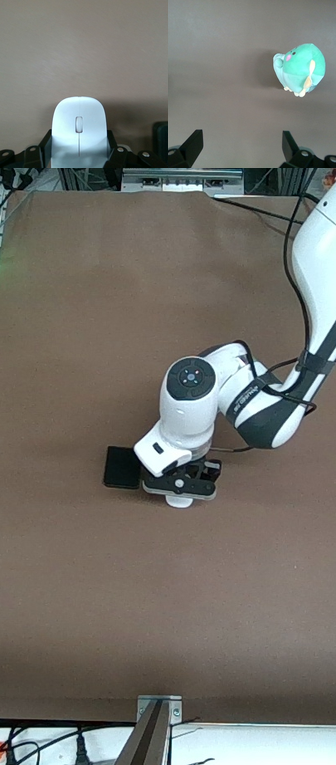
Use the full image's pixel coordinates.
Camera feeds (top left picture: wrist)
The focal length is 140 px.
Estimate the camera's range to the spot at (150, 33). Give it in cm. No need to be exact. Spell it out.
seventeen centimetres
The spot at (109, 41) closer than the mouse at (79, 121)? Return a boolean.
false
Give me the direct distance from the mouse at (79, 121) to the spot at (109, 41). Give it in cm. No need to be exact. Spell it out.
ten centimetres
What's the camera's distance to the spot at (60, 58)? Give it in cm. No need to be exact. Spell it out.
seventeen centimetres
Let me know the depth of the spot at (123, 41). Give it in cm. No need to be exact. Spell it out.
seventeen centimetres
